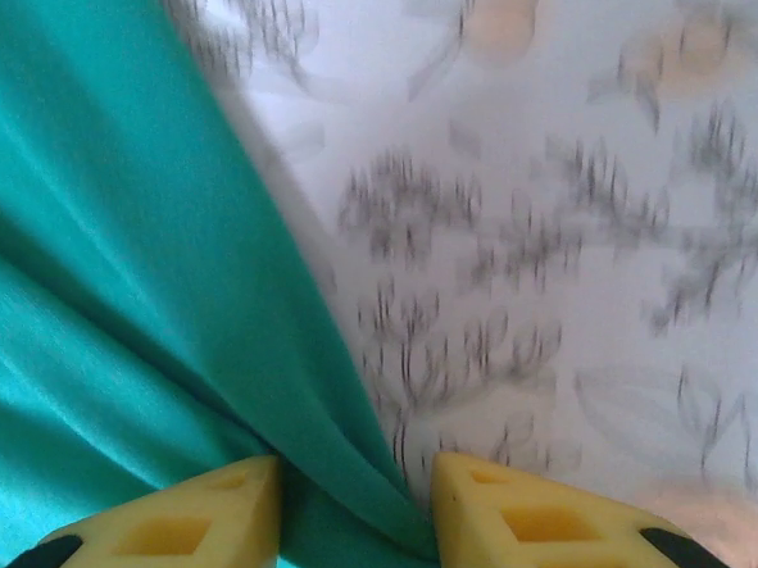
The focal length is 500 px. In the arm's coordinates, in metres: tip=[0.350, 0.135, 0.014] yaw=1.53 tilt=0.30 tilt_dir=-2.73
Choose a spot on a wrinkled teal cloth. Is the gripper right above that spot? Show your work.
Wrinkled teal cloth: pixel (137, 337)
Where the gripper would land: (357, 477)
Error right in the picture ≈ -0.040 m
Error up in the picture ≈ 0.027 m
Picture right, in the arm's axes = (cos(yaw), sin(yaw)) = (cos(1.53), sin(1.53)) = (0.041, 0.999)
Picture up, in the arm's axes = (-sin(yaw), cos(yaw)) = (-0.999, 0.041)
Move = error right × picture right + error up × picture up = -0.040 × (0.041, 0.999) + 0.027 × (-0.999, 0.041) = (-0.029, -0.039) m
Goal = tip + move = (0.350, 0.135) + (-0.029, -0.039) = (0.321, 0.096) m
Distance to move = √((-0.029)² + (-0.039)²) = 0.049 m
Lined up (within 0.02 m)? 0.049 ≥ 0.02, so no
